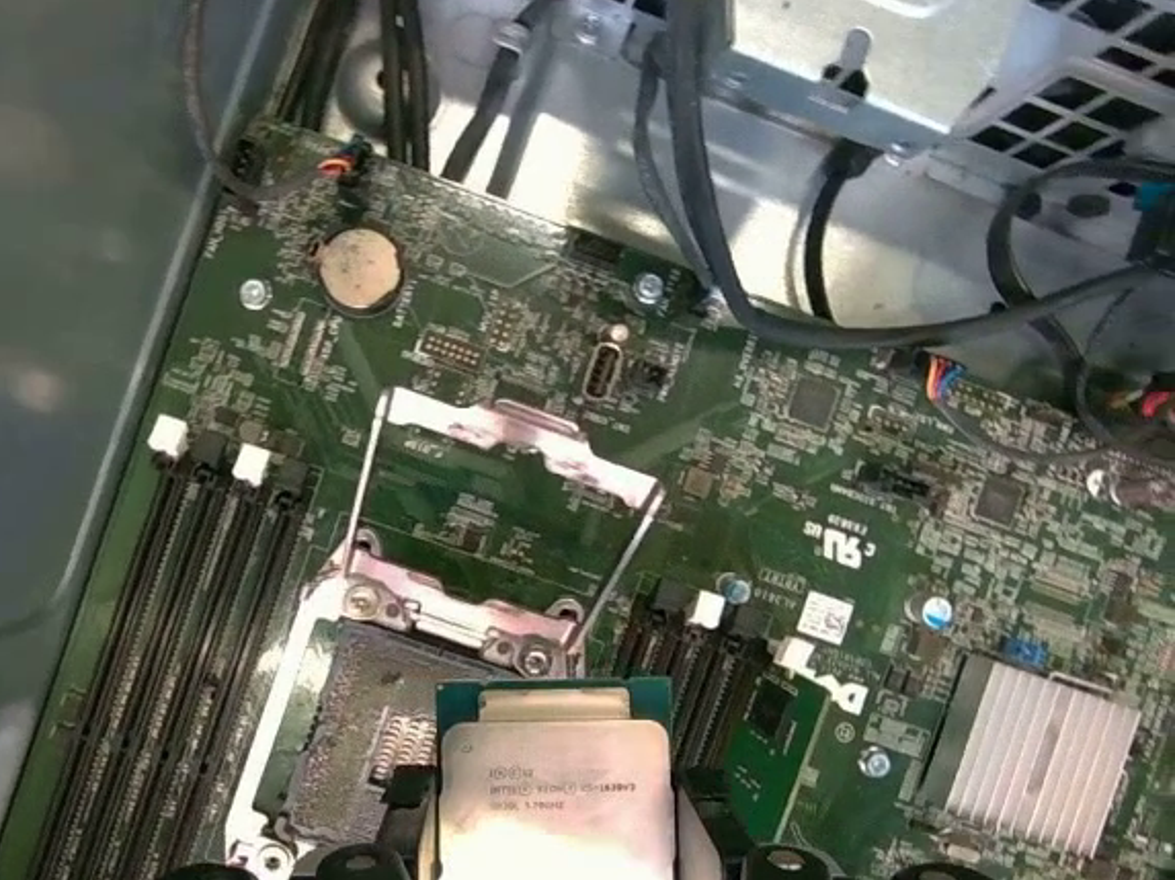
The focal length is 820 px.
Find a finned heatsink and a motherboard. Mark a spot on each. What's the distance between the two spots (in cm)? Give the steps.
Finned heatsink: at (1032, 751), depth ~ 20.9 cm
Motherboard: at (909, 632), depth ~ 21.8 cm
Offset across the image ~ 4.1 cm
Depth offset = 21.8 - 20.9 = 0.9 cm
Total distance = sqrt(offset across the image**2 + depth offset**2) = sqrt(4.1**2 + 0.9**2) = 4.2 cm
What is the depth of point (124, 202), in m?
0.166
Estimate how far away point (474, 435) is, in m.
0.208
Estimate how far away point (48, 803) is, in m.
0.204
